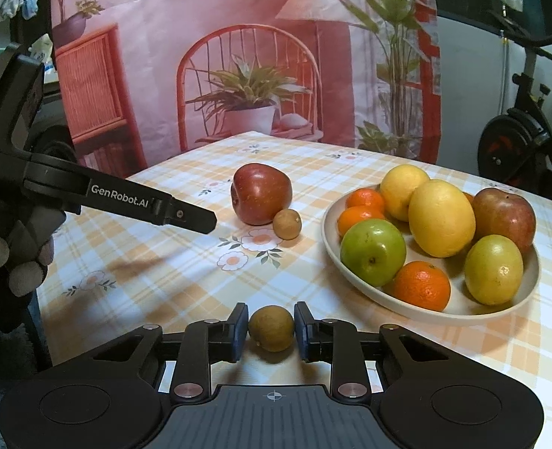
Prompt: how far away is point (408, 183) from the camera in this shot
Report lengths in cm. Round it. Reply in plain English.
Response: Point (408, 183) has a depth from the camera of 23 centimeters.

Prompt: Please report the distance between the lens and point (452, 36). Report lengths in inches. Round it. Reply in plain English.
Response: Seen from the camera, point (452, 36) lies at a depth of 38 inches.

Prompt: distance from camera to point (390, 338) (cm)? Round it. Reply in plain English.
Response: In this image, the depth of point (390, 338) is roughly 8 centimeters.

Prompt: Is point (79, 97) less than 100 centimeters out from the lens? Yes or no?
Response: Yes

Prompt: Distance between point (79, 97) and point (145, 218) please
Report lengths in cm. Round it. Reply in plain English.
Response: A string stretched from point (79, 97) to point (145, 218) would measure 72 centimeters.

